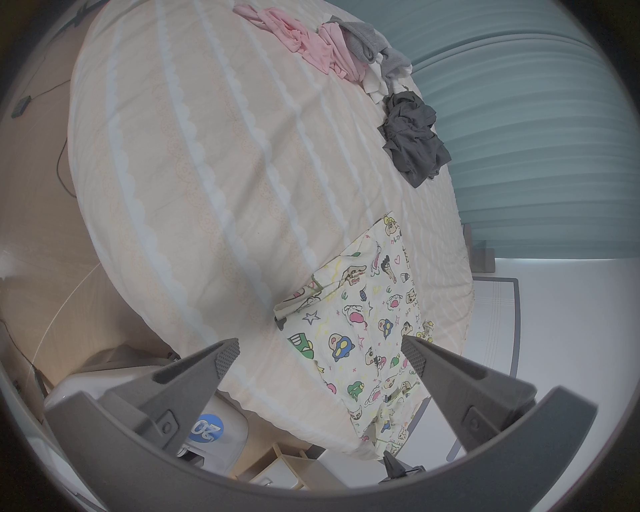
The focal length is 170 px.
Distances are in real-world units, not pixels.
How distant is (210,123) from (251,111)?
0.057 metres

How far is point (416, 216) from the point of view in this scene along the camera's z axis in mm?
457

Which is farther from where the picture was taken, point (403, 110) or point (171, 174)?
point (403, 110)

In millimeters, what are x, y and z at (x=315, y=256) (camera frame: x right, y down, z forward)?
(-6, 0, 232)

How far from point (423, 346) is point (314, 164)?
9.77 inches

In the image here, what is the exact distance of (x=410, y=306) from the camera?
41.2cm

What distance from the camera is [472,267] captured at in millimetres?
1203

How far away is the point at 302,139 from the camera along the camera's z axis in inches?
8.60

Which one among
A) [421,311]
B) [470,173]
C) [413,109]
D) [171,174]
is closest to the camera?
[171,174]

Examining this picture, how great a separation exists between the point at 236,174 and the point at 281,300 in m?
0.151

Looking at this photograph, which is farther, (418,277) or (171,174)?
(418,277)

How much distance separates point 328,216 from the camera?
247 millimetres

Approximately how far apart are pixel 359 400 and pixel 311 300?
26.8 cm

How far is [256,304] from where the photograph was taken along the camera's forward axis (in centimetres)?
17.9

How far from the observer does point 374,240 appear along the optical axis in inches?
11.87

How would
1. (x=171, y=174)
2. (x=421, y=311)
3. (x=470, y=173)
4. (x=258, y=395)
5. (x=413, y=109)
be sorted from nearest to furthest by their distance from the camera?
(x=171, y=174) → (x=258, y=395) → (x=413, y=109) → (x=421, y=311) → (x=470, y=173)

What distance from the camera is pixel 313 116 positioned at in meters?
0.230

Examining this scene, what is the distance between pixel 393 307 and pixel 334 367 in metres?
0.196

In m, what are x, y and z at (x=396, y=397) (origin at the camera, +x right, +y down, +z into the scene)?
(0.217, 0.397, 0.374)

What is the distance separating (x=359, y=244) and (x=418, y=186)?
35.2cm

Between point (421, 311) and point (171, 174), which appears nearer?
point (171, 174)

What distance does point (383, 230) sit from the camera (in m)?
0.322

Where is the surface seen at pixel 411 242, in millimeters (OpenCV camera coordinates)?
(244, -37, 422)
